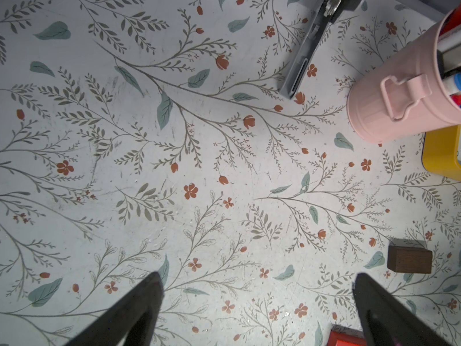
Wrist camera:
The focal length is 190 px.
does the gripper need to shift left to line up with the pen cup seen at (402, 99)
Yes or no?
No.

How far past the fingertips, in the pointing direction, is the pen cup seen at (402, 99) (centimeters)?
Around 13.5cm.

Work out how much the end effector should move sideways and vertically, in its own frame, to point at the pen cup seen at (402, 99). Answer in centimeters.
13.9cm right, then 6.3cm up.

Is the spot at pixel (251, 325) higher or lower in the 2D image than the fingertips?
Lower.

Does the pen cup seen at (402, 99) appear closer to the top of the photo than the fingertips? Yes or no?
Yes.

